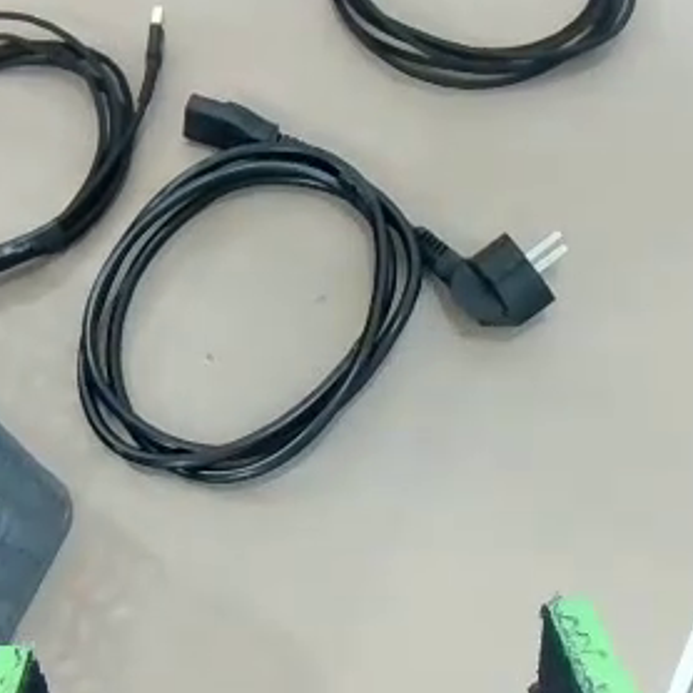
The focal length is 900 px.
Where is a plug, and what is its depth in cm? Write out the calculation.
Position in the image: (497, 287)
Edges: (490, 325), (492, 243)
Size in the image = √((492 − 490)² + (325 − 243)²) = 82 px
Real size ≈ 3.5 cm
Distance from the camera = focal length × real size / size in the image = 900 × 3.5 / 82 = 38.4 cm
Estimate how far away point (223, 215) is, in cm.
41.9
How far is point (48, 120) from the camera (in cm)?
44.5
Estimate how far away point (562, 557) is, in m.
0.360
